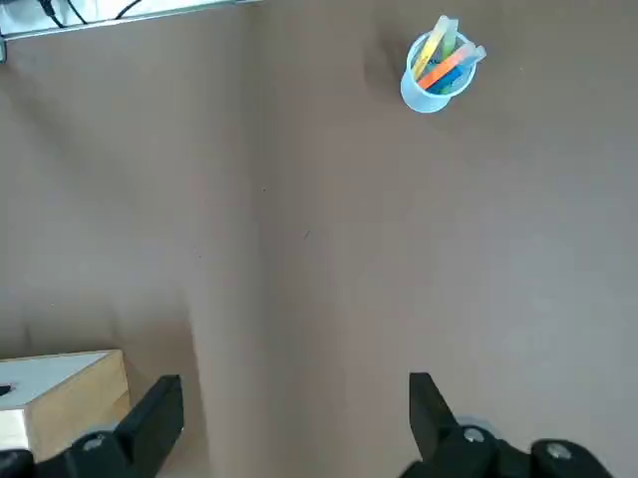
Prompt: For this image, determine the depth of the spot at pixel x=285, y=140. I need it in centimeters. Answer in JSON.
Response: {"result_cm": 62.7}

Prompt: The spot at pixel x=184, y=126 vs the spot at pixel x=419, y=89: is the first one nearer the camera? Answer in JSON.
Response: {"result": false}

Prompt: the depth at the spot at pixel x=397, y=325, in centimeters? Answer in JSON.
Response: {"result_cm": 63.7}

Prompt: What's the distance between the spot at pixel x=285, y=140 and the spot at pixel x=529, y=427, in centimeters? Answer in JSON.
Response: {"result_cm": 62.1}

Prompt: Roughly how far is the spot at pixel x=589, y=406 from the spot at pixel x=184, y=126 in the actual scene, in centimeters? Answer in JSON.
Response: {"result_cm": 80.7}

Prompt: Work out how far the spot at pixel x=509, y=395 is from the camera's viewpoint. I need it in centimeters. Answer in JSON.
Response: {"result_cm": 63.2}

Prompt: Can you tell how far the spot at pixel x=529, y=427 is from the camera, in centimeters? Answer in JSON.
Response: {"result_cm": 63.3}

